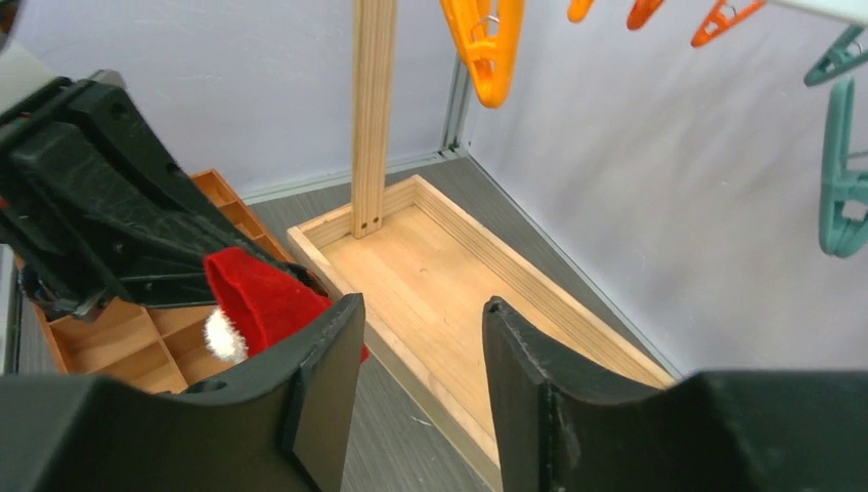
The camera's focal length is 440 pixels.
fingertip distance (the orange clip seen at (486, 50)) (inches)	4
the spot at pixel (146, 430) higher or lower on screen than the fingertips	lower
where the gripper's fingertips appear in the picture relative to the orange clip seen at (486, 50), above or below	below
